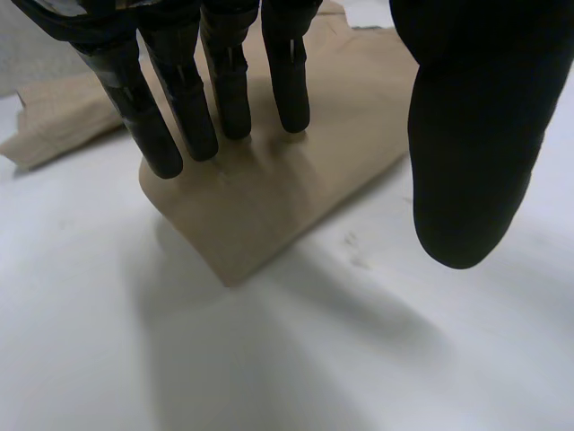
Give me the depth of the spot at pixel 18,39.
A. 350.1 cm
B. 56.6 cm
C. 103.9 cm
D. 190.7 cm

B. 56.6 cm

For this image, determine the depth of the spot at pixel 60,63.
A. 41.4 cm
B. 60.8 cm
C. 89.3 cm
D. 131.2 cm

B. 60.8 cm

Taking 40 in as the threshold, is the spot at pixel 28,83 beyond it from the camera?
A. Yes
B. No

B. No

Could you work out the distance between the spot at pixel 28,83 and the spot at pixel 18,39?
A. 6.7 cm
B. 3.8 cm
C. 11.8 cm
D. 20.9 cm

A. 6.7 cm

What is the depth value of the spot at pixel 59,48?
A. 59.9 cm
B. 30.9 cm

A. 59.9 cm

